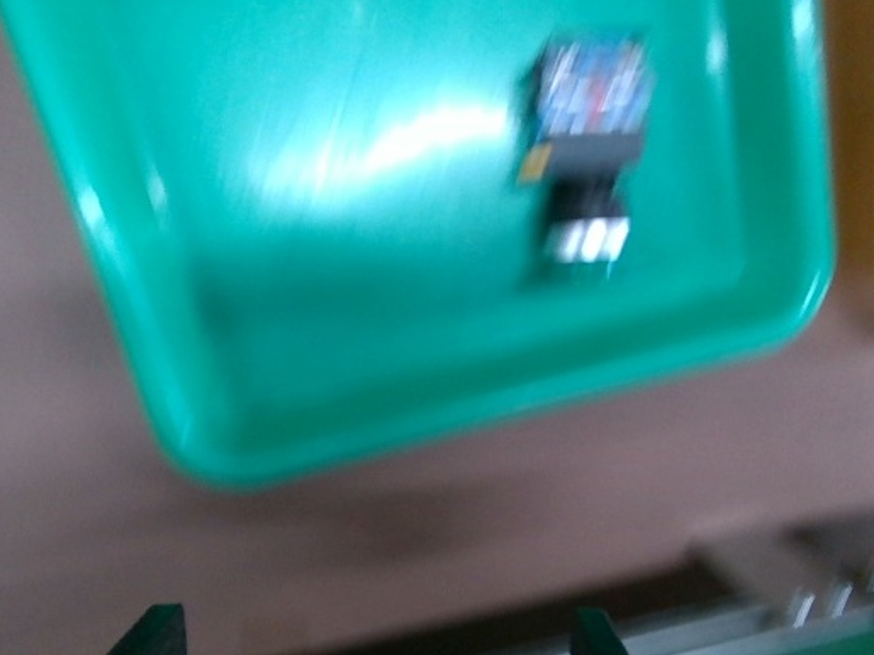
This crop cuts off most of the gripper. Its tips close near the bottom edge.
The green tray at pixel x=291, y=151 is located 6.5 inches from the end effector's fingertips.
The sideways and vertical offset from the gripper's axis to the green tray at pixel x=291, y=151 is 1.5 inches left and 5.3 inches up.
